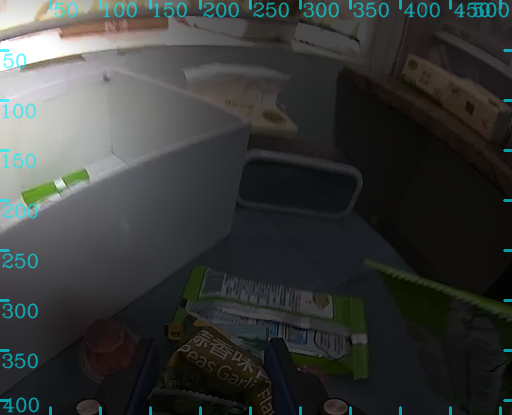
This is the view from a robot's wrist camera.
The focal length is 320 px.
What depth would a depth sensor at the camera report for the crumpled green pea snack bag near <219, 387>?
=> 10.0cm.
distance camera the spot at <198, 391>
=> 9.7cm.
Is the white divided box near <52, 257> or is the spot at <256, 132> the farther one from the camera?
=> The spot at <256, 132>.
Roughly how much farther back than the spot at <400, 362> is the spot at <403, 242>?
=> 110.2cm.
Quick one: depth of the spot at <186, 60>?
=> 46.2cm.
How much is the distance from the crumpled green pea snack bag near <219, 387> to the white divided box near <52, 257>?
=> 10.9cm.
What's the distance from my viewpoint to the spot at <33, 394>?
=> 14.7cm.
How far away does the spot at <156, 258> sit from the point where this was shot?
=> 22.4cm.
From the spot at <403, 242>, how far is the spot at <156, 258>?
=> 133.4cm.
